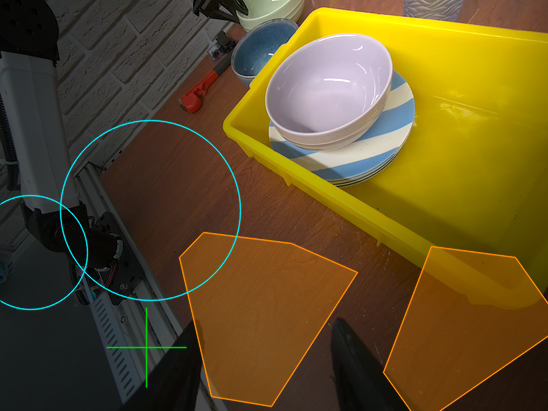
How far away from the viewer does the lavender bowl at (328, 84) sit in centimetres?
Close to 33.8 cm.
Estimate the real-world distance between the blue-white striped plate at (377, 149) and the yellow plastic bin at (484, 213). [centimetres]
Estimated: 13.6 cm.
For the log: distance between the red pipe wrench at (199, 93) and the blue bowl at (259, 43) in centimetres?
It comes to 18.4 cm.
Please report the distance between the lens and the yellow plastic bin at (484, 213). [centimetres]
Roughly 27.6 cm from the viewpoint.
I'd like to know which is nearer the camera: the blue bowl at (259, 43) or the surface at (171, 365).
the surface at (171, 365)
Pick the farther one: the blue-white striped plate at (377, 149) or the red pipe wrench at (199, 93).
It's the red pipe wrench.
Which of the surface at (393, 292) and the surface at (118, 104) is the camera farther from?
My answer is the surface at (118, 104).
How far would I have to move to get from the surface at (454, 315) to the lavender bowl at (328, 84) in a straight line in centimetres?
roughly 31.0 cm
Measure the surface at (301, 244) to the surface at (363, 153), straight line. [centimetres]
Around 14.5 cm, point to point.
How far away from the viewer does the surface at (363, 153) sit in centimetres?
Its depth is about 30.4 cm.
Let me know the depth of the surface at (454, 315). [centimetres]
The depth is 25.7 cm.
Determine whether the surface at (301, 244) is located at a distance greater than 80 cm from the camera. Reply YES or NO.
NO
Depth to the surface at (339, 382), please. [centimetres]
Roughly 8.8 cm.
